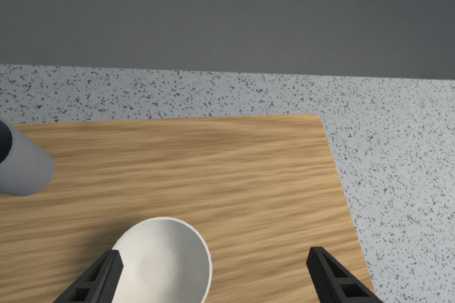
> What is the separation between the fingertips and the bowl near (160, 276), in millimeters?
258 millimeters.
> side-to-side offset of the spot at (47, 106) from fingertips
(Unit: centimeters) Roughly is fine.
Left 25 centimeters.
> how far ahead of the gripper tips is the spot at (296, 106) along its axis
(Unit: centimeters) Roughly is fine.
39 centimeters.
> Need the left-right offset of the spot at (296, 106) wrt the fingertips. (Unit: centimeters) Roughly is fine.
Right 17 centimeters.
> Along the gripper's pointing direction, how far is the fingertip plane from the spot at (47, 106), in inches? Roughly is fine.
11 inches.
